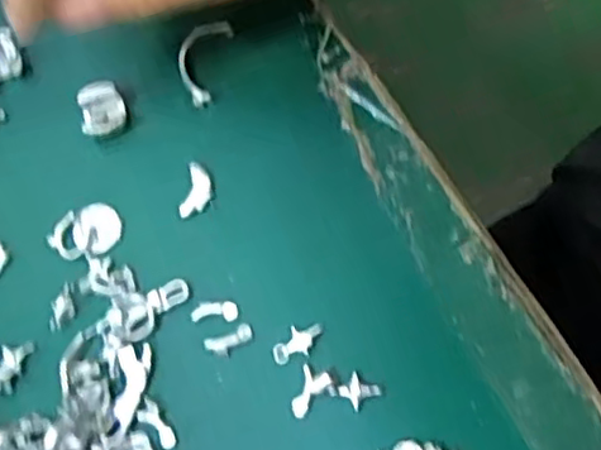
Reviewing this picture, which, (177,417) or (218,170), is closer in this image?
(177,417)

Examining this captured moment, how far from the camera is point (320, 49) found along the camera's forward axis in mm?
267

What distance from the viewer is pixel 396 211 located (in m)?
0.244

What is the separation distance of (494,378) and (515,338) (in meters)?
0.014

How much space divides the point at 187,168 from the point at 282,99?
0.040 meters

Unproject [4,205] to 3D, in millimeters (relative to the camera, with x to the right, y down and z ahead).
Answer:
(-97, -7, 261)

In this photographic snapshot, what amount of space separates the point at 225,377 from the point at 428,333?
6.2 centimetres

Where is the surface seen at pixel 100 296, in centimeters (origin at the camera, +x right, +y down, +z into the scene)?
(-6.2, 2.2, 24.6)

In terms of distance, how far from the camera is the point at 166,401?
0.233 meters

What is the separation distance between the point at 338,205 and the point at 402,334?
0.047 metres

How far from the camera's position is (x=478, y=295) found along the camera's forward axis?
23.1 centimetres

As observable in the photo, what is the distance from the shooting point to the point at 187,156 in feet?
0.848

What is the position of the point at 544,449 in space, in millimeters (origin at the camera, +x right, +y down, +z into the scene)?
(69, 63, 214)

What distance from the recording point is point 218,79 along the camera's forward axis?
0.876 feet

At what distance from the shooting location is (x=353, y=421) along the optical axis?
0.730 feet

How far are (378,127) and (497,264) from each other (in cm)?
6.1

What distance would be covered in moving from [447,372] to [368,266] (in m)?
0.040

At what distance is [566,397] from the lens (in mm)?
218

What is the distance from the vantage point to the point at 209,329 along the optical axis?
9.34 inches
